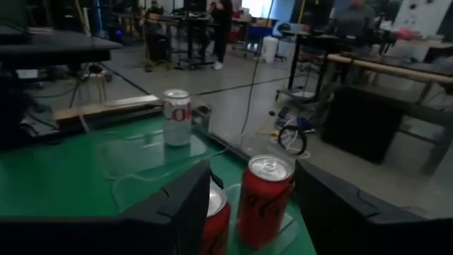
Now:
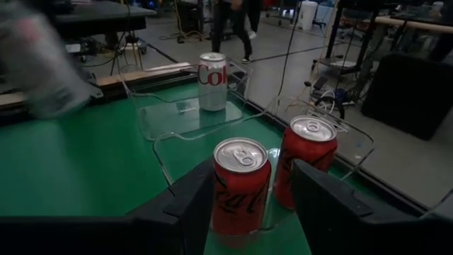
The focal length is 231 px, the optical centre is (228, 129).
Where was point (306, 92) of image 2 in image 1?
[270, 122]
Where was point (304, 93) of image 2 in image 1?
[268, 123]
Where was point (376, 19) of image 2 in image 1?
[329, 56]
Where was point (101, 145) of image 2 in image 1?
[53, 186]
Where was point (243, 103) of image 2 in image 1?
[207, 138]
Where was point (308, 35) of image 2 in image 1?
[271, 67]
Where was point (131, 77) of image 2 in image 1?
[92, 110]
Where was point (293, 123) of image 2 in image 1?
[251, 163]
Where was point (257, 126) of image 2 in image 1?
[221, 160]
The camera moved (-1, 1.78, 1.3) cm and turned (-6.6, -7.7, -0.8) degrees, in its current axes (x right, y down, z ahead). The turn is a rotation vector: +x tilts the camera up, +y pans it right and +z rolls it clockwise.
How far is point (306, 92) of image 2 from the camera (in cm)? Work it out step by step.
Match in image 1: (270, 122)
Lens distortion: small
Corrected for the turn = (270, 122) rotated by (6.6, 7.7, 0.8) degrees = (304, 95)
Parallax in y = 95 − 92 = 3 px, too small to triangulate
Estimated depth ≈ 263.1 cm
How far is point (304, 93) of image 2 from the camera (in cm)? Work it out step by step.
Match in image 1: (268, 123)
Lens distortion: small
Corrected for the turn = (268, 123) rotated by (6.6, 7.7, 0.8) degrees = (302, 96)
Parallax in y = 96 − 93 = 3 px, too small to triangulate
Estimated depth ≈ 259.4 cm
